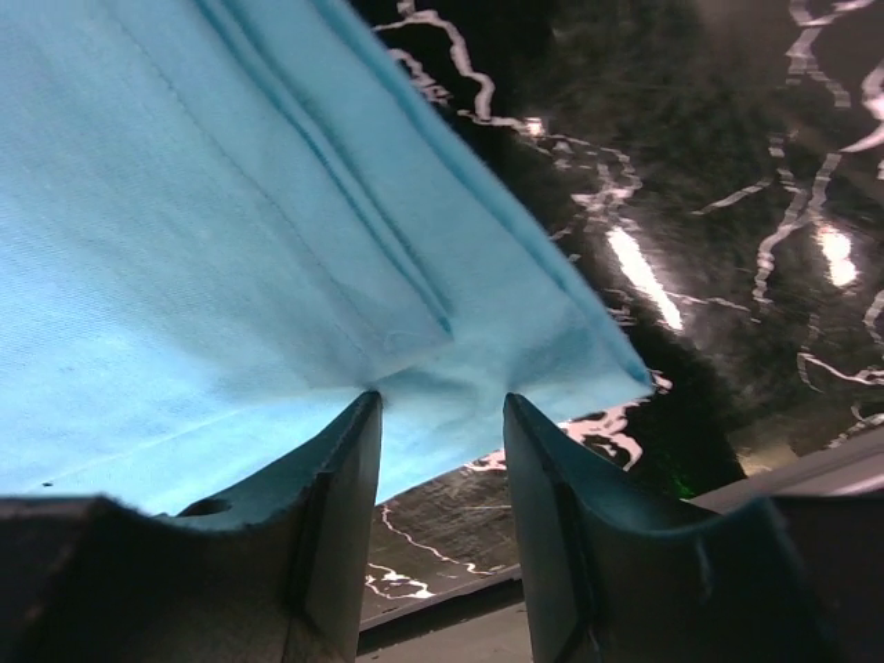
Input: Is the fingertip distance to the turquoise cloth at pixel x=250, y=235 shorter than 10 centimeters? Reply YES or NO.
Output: YES
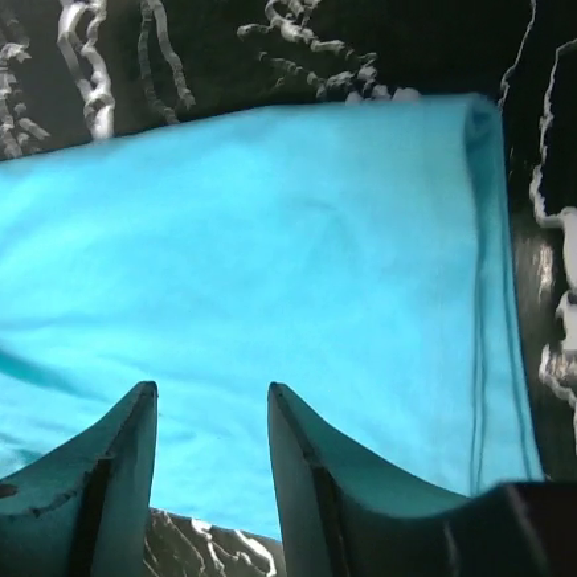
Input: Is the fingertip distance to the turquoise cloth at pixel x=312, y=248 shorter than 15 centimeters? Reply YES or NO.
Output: YES
